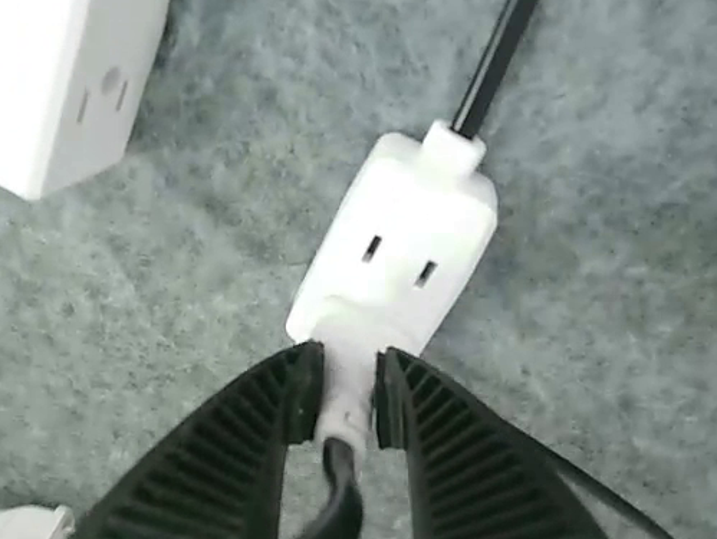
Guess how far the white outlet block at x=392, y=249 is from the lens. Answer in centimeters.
13.5 cm.
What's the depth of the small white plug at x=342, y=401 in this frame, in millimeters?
125 mm.
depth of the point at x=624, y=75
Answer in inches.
4.7 in.
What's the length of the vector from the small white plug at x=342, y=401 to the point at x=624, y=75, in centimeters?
8.2 cm.
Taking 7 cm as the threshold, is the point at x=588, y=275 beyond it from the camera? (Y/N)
Y.
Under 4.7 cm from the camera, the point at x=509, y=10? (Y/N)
N.
